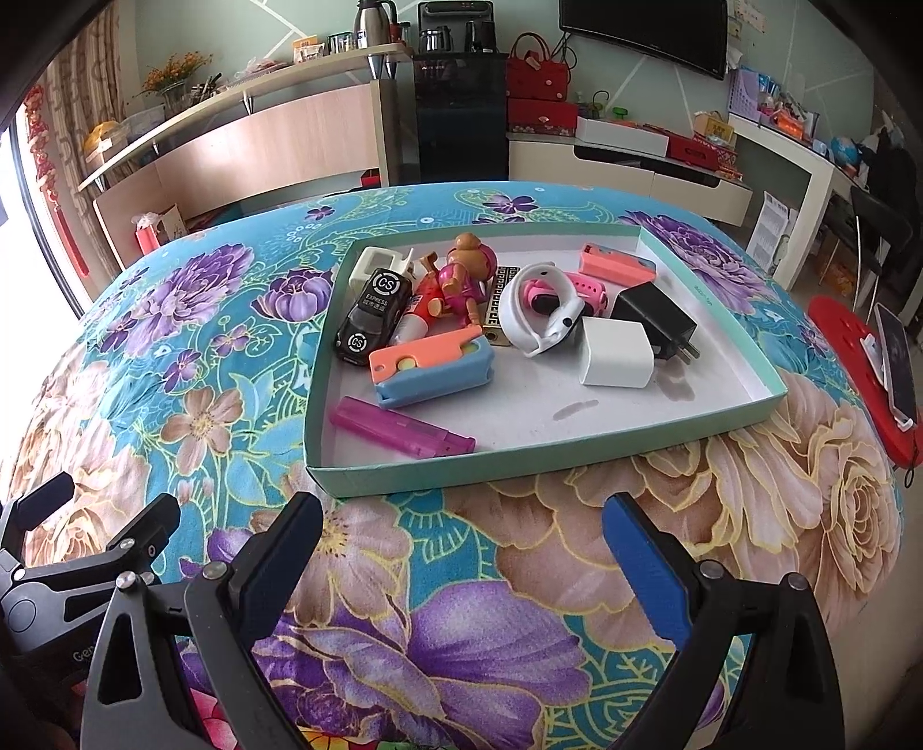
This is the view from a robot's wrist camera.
The camera defines the axes x right, y up, z backward. What's the position of the glossy black toy car relative to it in cm?
Answer:
(-5.6, 4.6, -21.3)
What is the position of the purple lighter in cm, measured from the camera along the axes x right, y up, z backward?
Answer:
(-3.3, -1.8, -18.3)
position of the black plug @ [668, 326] wrt camera, x right, y up, z backward, units cm?
Answer:
(13.8, 4.6, -20.2)
